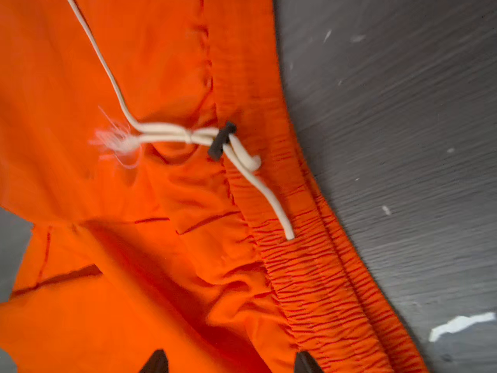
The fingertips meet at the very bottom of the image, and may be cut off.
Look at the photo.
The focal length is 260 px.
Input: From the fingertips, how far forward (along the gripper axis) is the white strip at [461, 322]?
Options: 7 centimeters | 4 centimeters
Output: 4 centimeters
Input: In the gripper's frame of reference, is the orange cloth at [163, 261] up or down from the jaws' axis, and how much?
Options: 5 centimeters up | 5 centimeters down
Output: 5 centimeters down
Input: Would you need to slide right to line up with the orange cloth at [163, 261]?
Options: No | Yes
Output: No
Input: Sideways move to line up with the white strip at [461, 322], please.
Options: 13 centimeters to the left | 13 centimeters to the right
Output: 13 centimeters to the right
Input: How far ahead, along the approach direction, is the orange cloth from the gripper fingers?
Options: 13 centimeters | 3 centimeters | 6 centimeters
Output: 13 centimeters
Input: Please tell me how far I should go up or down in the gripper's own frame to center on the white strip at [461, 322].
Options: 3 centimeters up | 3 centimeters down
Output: 3 centimeters down
